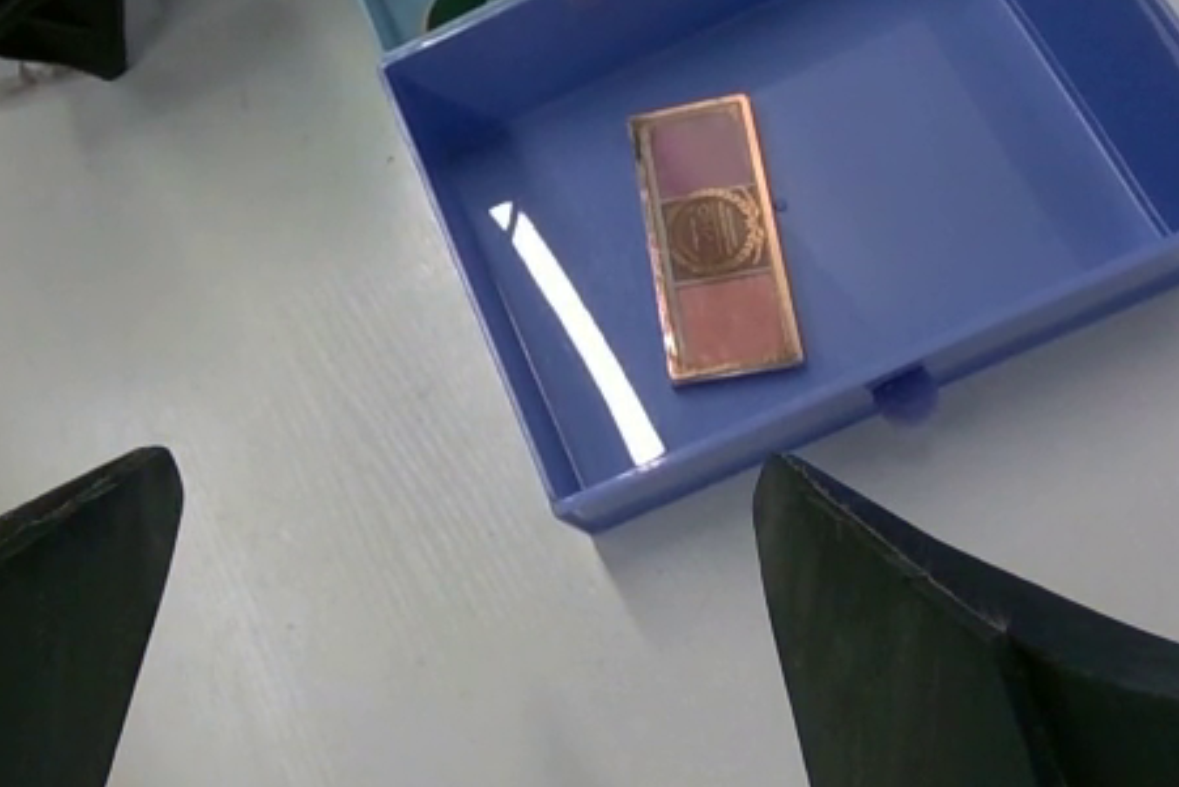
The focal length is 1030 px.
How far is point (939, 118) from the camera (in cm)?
37.2
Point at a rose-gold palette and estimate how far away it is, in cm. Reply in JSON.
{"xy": [714, 236], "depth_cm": 37.0}
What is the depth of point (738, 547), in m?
0.350
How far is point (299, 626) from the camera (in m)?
0.378
